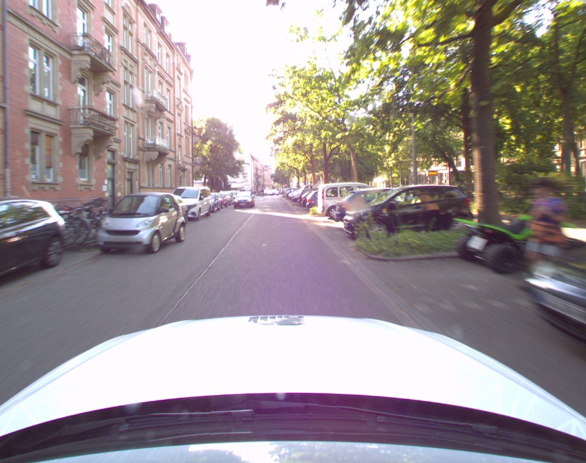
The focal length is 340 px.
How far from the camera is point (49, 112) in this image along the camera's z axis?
46.3ft

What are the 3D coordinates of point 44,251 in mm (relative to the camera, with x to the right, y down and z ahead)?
(-4913, 395, 6497)

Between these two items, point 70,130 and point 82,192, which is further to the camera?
point 82,192

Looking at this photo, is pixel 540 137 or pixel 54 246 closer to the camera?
pixel 54 246

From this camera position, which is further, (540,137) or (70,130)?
(540,137)

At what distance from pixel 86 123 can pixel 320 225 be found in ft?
45.3

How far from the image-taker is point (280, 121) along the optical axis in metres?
28.2

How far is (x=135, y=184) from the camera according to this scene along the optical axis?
926 inches

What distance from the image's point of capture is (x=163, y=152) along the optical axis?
26.0 meters

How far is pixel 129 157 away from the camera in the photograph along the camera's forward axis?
22441 millimetres

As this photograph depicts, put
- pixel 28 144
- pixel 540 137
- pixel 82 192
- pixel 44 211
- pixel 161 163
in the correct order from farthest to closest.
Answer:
pixel 161 163 → pixel 540 137 → pixel 82 192 → pixel 28 144 → pixel 44 211

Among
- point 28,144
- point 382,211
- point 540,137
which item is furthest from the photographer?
point 540,137

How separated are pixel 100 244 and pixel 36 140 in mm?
9161

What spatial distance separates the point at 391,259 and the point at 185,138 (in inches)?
1381

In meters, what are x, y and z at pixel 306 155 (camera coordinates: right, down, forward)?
(1.59, -9.59, 42.17)

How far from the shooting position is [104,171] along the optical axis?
19.0 meters

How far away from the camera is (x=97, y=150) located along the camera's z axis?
17954 mm

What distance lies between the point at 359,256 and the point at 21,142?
540 inches

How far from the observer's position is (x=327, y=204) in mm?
17619

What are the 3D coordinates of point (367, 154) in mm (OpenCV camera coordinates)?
(10579, -11011, 48274)

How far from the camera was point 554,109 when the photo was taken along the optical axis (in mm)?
17754

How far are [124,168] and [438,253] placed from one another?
20.7 m

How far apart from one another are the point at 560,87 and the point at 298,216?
13.2m
